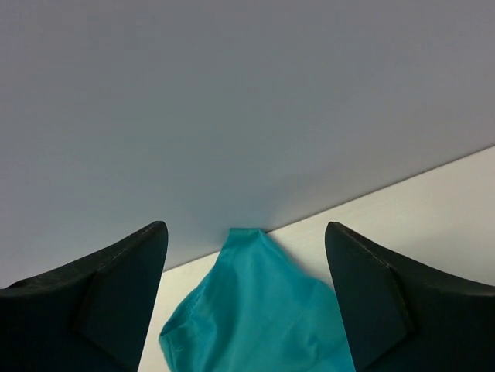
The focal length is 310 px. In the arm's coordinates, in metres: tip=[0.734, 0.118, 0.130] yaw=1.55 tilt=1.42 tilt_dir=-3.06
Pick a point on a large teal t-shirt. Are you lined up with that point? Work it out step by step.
Large teal t-shirt: pixel (258, 315)
Spot straight below the gripper: (324, 269)
Gap right in the picture ≈ -0.054 m
Gap up in the picture ≈ -0.029 m
Picture right, in the arm's axes = (cos(yaw), sin(yaw)) = (cos(1.55), sin(1.55)) = (0.021, 1.000)
Picture up, in the arm's axes = (-sin(yaw), cos(yaw)) = (-1.000, 0.021)
Move = gap right × picture right + gap up × picture up = -0.054 × (0.021, 1.000) + (-0.029) × (-1.000, 0.021) = (0.028, -0.055) m
Target = tip + move = (0.734, 0.118) + (0.028, -0.055) = (0.762, 0.063) m
Distance to move = √(0.028² + (-0.055)²) = 0.062 m
Lined up (within 0.02 m)? 0.062 ≥ 0.02, so no
